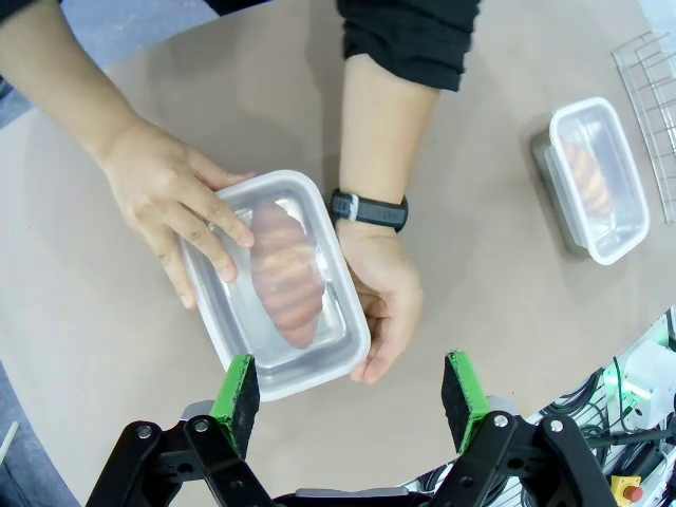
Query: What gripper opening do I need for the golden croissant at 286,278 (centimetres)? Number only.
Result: 6.1
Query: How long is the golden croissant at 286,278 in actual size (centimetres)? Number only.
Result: 14.6
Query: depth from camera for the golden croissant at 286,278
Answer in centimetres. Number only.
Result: 34.5
